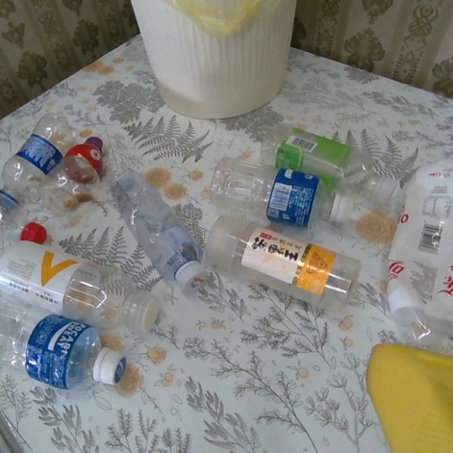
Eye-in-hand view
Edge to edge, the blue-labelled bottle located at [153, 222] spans 56 mm.
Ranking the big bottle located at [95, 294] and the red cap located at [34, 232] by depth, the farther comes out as the red cap.
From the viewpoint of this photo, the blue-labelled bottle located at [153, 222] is 437 mm away.
